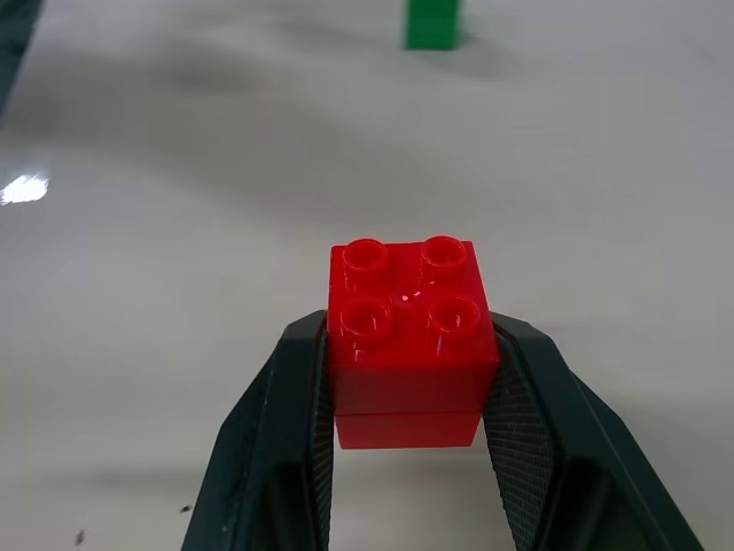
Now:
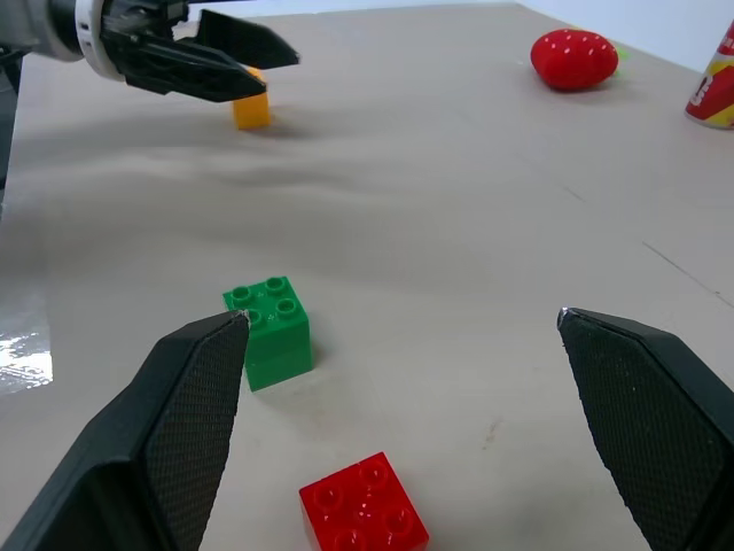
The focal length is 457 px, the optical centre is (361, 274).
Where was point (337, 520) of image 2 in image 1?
moved
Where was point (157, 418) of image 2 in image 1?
on the gripper
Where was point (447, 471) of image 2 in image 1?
hidden
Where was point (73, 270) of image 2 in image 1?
[87, 92]
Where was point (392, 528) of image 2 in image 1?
moved
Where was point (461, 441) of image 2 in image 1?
hidden
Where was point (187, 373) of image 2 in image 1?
on the gripper
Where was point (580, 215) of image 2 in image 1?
[704, 88]
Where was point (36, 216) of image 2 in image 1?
[63, 36]
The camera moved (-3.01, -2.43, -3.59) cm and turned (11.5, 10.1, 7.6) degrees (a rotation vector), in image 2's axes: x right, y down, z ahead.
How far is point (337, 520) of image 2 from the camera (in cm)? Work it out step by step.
Same point in image 1: it moved, so can't triangulate
Depth by eye ≈ 13.2 cm
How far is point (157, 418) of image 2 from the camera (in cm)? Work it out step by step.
Same point in image 1: it moves with the camera, so can't triangulate
Depth by eye ≈ 6.0 cm
